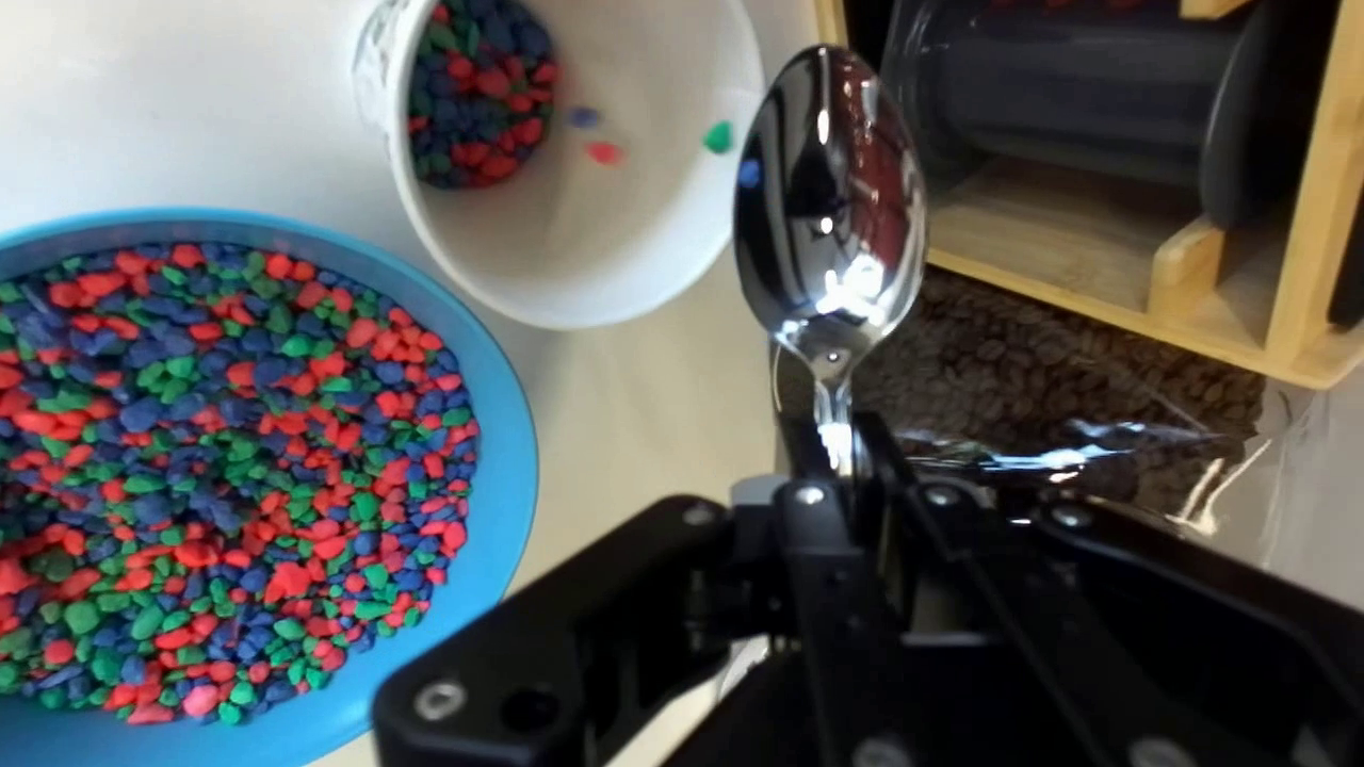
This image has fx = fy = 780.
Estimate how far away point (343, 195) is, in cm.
24.2
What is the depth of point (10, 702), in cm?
21.1
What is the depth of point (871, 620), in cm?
9.0
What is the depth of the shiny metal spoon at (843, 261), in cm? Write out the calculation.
Physical size ~ 4.0 cm
Edge pixels: (737, 261), (924, 261)
Size in pixels = 924 - 737 = 187 px
Depth = focal length * physical size / size in pixels = 780 * 4.0 / 187 = 16.7 cm
